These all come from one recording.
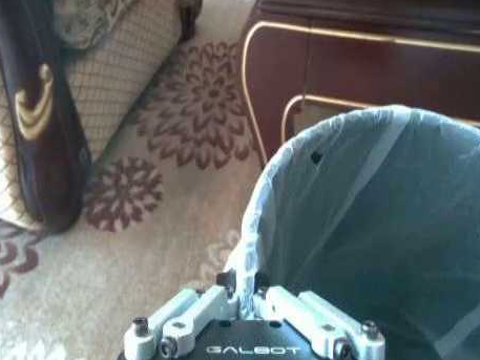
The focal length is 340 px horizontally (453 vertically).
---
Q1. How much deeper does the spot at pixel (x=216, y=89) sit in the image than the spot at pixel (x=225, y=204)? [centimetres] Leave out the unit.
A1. 30.9

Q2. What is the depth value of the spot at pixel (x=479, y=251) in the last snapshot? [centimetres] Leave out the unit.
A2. 23.4

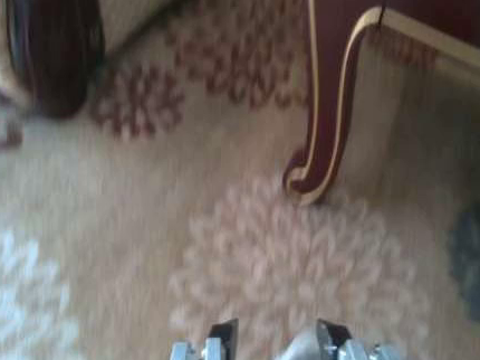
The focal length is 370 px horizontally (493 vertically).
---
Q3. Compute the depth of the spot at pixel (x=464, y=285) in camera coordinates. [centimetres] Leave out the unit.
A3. 67.6

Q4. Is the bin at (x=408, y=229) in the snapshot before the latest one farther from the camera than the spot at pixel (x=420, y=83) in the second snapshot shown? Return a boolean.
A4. False

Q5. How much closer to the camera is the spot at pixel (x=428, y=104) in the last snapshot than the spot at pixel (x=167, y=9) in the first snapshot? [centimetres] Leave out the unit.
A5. 18.7

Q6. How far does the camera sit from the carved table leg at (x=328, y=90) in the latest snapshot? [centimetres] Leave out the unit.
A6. 60.1

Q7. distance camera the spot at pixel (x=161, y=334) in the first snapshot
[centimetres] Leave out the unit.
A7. 14.6

